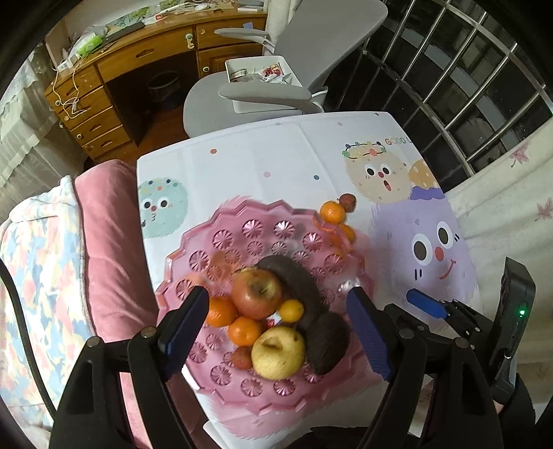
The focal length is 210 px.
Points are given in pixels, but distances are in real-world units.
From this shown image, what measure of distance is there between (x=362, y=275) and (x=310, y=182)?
195mm

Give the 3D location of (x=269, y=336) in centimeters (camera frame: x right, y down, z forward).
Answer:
(-0.7, 12.8, 24.8)

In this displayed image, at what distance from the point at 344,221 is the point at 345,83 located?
0.821 m

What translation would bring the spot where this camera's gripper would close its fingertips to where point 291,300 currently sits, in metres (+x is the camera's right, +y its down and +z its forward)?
(0.022, 0.052, 0.141)

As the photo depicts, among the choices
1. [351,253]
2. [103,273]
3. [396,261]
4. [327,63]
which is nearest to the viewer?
[351,253]

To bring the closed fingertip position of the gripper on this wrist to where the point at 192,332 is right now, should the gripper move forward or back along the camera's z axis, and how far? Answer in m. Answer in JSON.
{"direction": "back", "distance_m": 0.040}

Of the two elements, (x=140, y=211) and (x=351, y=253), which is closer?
(x=351, y=253)

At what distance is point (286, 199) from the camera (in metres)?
0.361

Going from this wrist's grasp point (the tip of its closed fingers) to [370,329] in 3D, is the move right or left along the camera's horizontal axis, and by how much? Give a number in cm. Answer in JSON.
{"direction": "right", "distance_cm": 4.4}

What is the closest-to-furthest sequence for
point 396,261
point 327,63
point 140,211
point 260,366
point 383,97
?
1. point 260,366
2. point 140,211
3. point 396,261
4. point 327,63
5. point 383,97

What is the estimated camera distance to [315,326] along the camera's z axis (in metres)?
0.237

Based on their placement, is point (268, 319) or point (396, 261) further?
point (396, 261)

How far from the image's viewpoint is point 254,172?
37.0 centimetres

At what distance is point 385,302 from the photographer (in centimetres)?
32.6

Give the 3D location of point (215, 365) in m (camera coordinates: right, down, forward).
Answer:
(-0.080, 0.174, 0.236)

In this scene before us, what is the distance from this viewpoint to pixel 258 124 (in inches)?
16.06

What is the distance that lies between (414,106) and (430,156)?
181 mm

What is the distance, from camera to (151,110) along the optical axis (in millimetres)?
1184

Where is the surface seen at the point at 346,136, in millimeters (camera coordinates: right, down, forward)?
(162, -223, 430)

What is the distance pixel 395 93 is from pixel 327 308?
76.2 cm

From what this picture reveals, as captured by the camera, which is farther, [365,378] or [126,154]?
[126,154]

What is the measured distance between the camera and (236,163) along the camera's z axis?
1.222 feet

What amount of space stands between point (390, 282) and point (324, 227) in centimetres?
18.2

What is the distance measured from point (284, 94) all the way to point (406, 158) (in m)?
0.344

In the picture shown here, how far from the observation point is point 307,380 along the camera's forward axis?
23.4 cm

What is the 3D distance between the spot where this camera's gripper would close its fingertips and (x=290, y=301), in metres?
0.152

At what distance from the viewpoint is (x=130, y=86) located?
2.831ft
